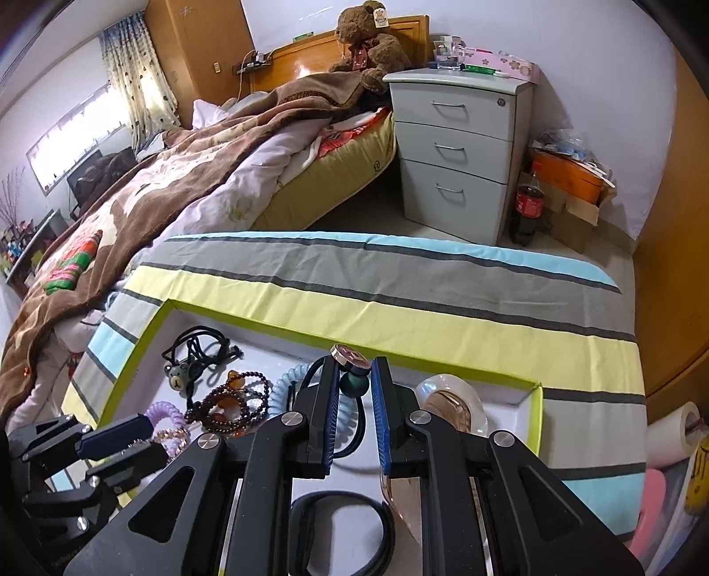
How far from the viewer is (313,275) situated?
0.747ft

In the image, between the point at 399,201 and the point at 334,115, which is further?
the point at 399,201

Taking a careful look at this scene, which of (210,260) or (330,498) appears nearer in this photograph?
(330,498)

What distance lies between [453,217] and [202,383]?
92.3 centimetres

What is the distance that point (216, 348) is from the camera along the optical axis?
0.194 meters

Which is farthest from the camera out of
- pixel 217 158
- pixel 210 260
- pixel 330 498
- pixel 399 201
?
pixel 399 201

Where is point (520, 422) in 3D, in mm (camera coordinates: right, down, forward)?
(93, 70, 119)

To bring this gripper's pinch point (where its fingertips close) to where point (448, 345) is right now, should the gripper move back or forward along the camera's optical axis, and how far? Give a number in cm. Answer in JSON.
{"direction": "forward", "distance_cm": 3.9}

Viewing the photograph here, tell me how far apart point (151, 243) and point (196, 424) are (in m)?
0.503

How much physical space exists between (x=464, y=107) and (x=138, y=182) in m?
1.291

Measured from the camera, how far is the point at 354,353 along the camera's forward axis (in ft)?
0.411

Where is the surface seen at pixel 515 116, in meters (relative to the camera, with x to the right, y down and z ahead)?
(0.428, -0.475, 0.503)

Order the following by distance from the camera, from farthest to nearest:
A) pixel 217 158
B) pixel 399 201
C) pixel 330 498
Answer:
pixel 399 201 > pixel 217 158 > pixel 330 498

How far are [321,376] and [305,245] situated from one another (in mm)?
175

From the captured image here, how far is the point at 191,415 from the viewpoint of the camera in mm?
145

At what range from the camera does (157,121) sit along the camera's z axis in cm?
160.3

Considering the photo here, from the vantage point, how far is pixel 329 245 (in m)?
0.247

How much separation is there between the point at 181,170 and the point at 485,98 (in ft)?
3.341

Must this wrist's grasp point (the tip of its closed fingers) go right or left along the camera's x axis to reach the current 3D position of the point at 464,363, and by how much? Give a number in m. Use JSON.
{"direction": "right", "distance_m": 0.069}

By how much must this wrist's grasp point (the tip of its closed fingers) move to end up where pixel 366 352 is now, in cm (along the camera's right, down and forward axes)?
(0.6, -0.7, 1.8)

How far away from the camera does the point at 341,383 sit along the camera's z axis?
116 millimetres

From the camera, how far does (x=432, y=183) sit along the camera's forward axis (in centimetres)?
84.5

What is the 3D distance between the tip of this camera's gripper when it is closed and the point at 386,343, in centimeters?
5.3

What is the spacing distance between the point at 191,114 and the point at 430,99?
205.7 cm

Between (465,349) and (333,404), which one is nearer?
(333,404)

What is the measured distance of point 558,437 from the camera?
11.2 cm

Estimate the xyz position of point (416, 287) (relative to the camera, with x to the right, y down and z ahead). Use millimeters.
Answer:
(48, -8, 201)
